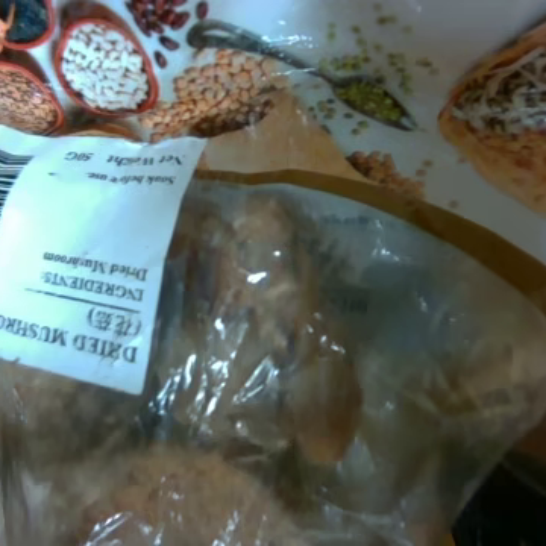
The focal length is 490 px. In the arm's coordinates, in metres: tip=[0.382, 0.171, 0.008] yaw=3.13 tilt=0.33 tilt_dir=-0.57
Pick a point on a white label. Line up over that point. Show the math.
White label: at (75, 217)
Spot straight below the gripper: (230, 423)
Error right in the image ≈ -0.021 m
Error up in the image ≈ 0.046 m
Image right, in the arm's axes = (cos(yaw), sin(yaw)) = (cos(3.13), sin(3.13)) = (-1.000, 0.012)
Image up, in the arm's axes = (-sin(yaw), cos(yaw)) = (-0.012, -1.000)
Move = error right × image right + error up × image up = -0.021 × (-1.000, 0.012) + 0.046 × (-0.012, -1.000) = (0.020, -0.046) m
Target = tip + move = (0.382, 0.171) + (0.020, -0.046) = (0.402, 0.125) m
Length of the move = √(0.020² + (-0.046)²) = 0.050 m
Lined up to begin with (within 0.02 m)? 0.050 ≥ 0.02, so no
